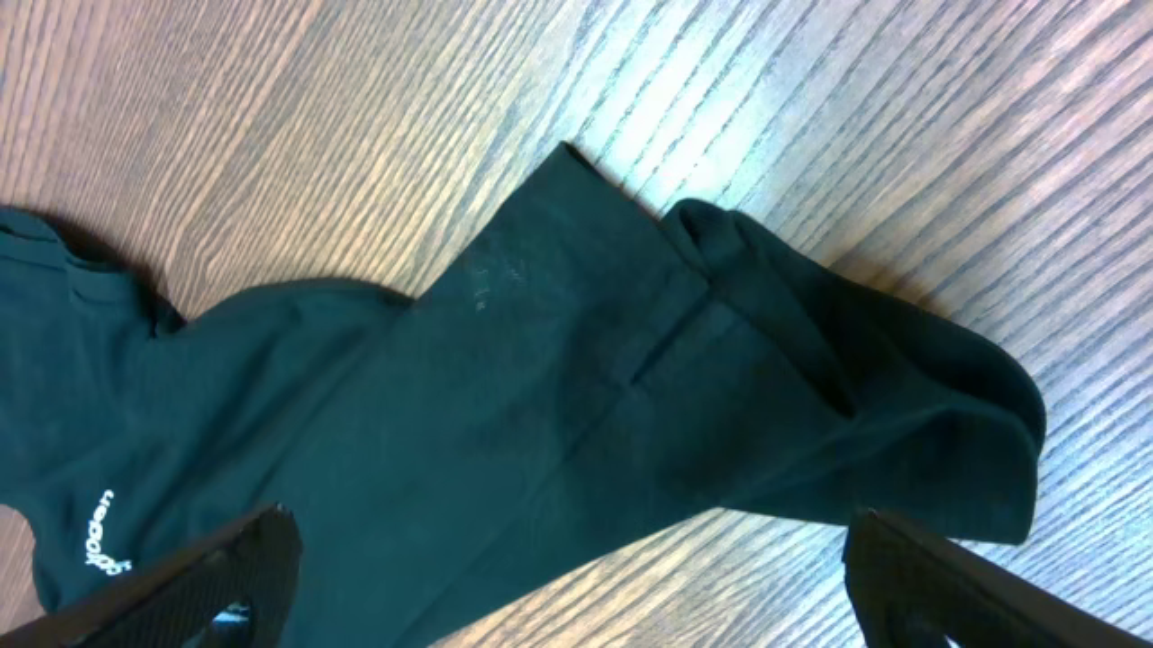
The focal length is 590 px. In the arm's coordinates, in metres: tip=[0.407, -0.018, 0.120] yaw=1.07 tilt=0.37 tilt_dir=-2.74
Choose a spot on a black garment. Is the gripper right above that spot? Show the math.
Black garment: pixel (638, 371)
Where the gripper would land: (669, 355)
Gap right in the image ≈ -0.012 m
Gap up in the image ≈ -0.008 m
Image right, in the arm's axes = (cos(yaw), sin(yaw)) = (cos(1.07), sin(1.07)) = (0.480, 0.877)
Image up, in the arm's axes = (-sin(yaw), cos(yaw)) = (-0.877, 0.480)
Move = gap right · image right + gap up · image up = -0.012 · (0.480, 0.877) + (-0.008) · (-0.877, 0.480) = (0.001, -0.014) m
New position = tip + move = (0.407, -0.018) + (0.001, -0.014) = (0.408, -0.032) m
Distance to move = √(0.001² + (-0.014)²) = 0.014 m
Lined up (within 0.02 m)? 0.014 < 0.02, so yes
